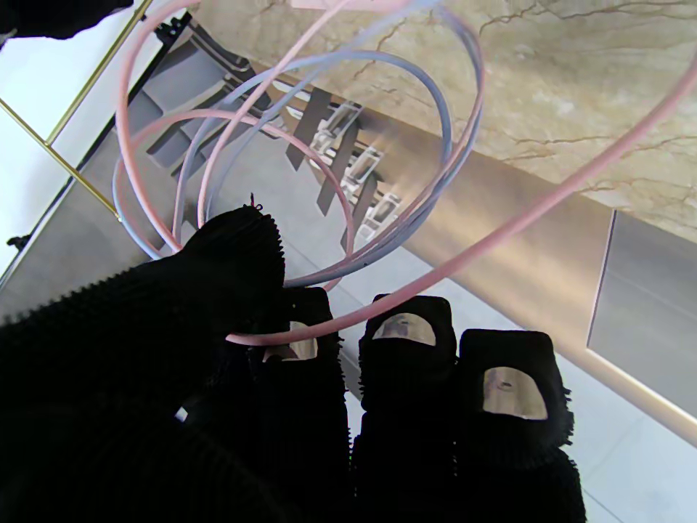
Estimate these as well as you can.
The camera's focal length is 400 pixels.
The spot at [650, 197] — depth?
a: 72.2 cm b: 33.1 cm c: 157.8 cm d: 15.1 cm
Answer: b
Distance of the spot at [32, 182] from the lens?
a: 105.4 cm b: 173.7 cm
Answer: a
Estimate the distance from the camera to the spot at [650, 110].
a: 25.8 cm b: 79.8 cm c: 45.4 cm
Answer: a
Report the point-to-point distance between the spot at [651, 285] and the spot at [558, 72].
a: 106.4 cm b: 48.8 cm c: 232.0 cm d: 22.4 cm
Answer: d
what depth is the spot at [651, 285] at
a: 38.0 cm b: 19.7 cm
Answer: a
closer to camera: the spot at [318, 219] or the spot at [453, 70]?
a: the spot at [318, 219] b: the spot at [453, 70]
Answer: b
